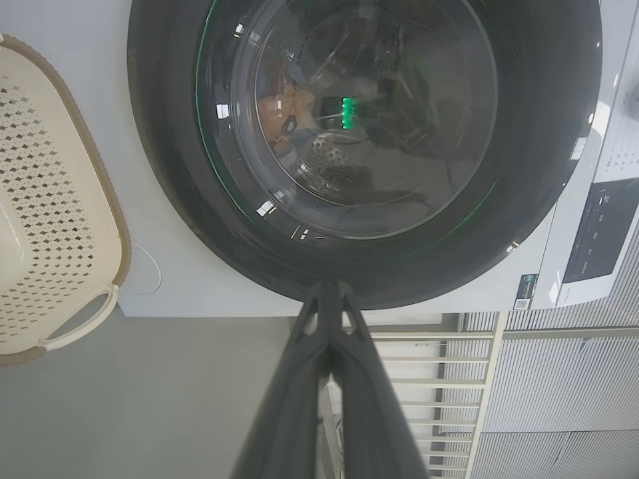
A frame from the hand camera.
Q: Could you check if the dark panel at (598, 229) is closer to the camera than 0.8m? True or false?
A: True
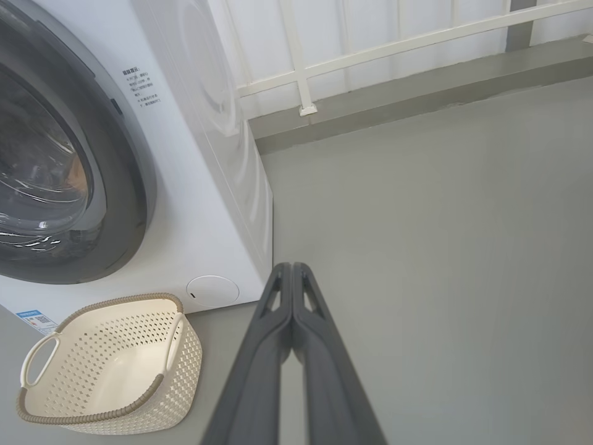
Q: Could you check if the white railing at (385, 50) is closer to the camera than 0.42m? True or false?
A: False
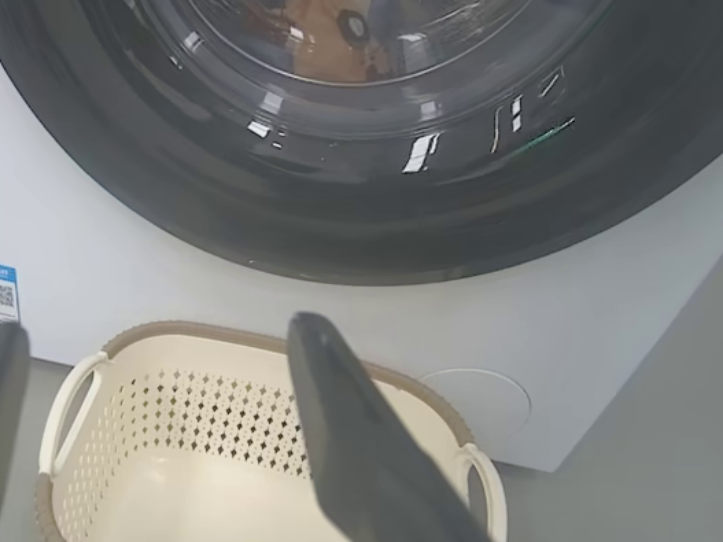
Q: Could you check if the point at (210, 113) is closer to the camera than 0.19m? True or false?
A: False
